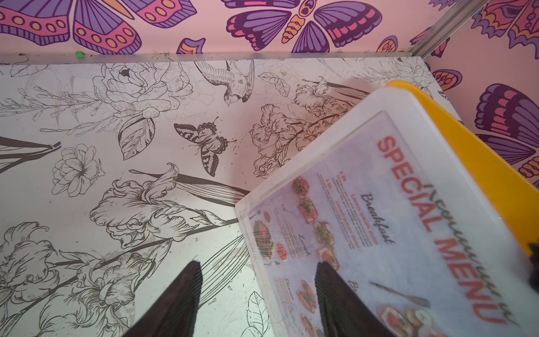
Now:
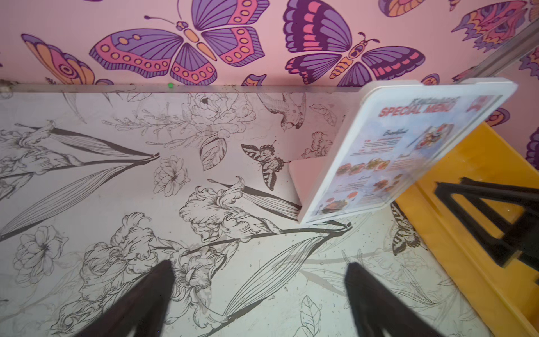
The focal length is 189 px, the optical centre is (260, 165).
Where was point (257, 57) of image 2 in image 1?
[187, 14]
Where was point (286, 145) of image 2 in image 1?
[230, 121]
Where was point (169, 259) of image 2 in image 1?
[76, 276]
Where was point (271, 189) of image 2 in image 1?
[212, 174]
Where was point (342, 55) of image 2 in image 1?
[291, 12]
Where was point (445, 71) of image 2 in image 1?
[402, 33]
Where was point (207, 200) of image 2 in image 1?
[128, 195]
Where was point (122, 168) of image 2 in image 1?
[4, 166]
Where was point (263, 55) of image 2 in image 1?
[194, 11]
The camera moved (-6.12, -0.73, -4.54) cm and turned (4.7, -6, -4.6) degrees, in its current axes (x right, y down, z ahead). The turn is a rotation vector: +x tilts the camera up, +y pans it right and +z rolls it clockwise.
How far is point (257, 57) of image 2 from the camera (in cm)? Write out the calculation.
In image 1: (187, 14)
Lens distortion: small, but non-square pixels can throw off triangulation
Estimated depth ≈ 38.1 cm
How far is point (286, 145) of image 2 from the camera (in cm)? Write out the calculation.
In image 1: (230, 121)
Lens distortion: small
Corrected for the turn = (230, 121) rotated by (-4.7, 6, 4.6) degrees = (253, 136)
Disparity in x = 253 − 286 = -33 px
Pixels from centre = 253 − 260 = -7 px
Depth = (focal length × move right − pixels from centre × move ahead) ÷ disparity = (189 × (-6.12) − (-7) × (-4.54)) ÷ (-33) = (-1156.68 − 31.78) ÷ (-33) = -1188.46 ÷ (-33) = 36.0 cm
